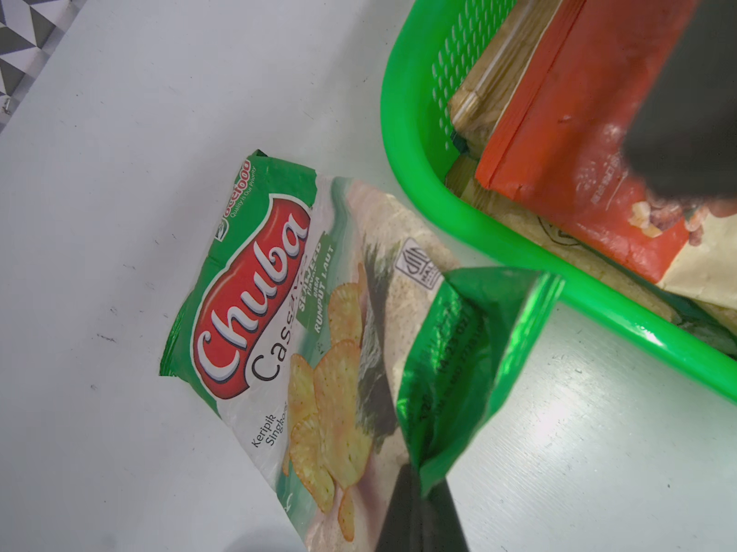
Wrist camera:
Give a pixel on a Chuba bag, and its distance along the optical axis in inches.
(272, 311), 7.6 inches

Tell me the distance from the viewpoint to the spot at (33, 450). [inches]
about 12.3 inches

